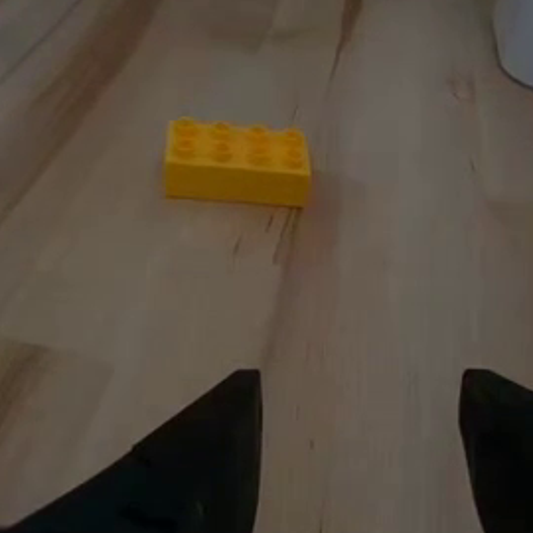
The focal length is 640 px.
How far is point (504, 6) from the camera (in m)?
0.457
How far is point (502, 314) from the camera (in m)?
0.273
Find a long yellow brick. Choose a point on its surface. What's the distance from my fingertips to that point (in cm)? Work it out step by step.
Where the fingertips would meet: pixel (367, 403), depth: about 11.0 cm
Long yellow brick: pixel (239, 160), depth: about 28.0 cm
Forward = object depth - fingertip depth = 28.0 - 11.0 = 17.0 cm
Right of the fingertips: about -4.0 cm
Down from the fingertips: about -7.6 cm
Total distance = sqrt(forward^2 + right^2 + down^2) = sqrt(17.0^2 + (-4.0)^2 + (-7.6)^2) = 19.0 cm
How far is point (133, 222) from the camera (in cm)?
26.9
